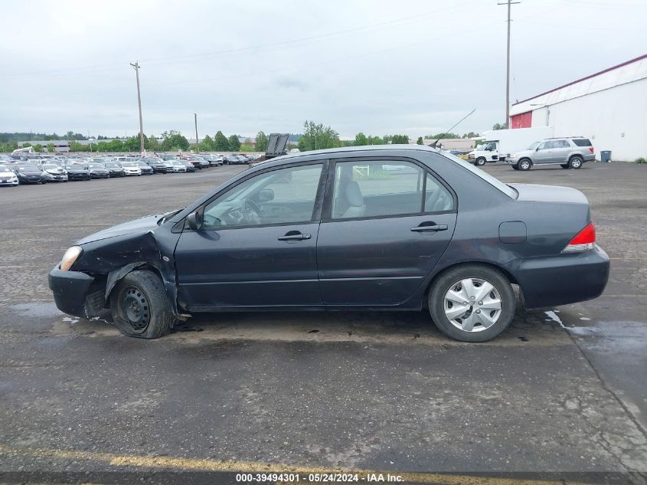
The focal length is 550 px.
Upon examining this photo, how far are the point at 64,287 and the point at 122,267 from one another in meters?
0.60

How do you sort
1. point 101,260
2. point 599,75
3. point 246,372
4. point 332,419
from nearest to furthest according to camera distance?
point 332,419, point 246,372, point 101,260, point 599,75

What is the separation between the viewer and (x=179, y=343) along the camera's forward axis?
4.82 metres

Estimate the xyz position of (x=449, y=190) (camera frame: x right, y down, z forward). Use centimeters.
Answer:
(103, -43, 451)

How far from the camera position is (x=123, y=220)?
14.0 meters

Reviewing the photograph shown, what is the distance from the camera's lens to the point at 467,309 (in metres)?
4.48

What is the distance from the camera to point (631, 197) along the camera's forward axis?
1578 cm

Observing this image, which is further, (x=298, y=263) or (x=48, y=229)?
(x=48, y=229)

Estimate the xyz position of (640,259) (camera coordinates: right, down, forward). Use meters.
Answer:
(4.37, 0.23, 7.55)

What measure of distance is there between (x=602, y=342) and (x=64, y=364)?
4405mm

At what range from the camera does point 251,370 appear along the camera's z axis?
420 centimetres

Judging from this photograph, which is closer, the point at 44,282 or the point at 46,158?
the point at 44,282

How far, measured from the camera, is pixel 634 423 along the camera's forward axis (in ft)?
10.6

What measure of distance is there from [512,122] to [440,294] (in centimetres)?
7488

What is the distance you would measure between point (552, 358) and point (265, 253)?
241cm

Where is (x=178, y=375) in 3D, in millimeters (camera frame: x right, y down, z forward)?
(-1097, 1010, 4156)

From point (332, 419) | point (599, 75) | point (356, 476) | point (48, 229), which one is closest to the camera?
point (356, 476)

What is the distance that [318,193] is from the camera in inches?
184

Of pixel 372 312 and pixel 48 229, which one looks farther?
pixel 48 229

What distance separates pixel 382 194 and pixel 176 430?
8.17 ft

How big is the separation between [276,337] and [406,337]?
3.77ft

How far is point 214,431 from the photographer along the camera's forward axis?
333 cm

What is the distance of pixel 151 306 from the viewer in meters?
4.85
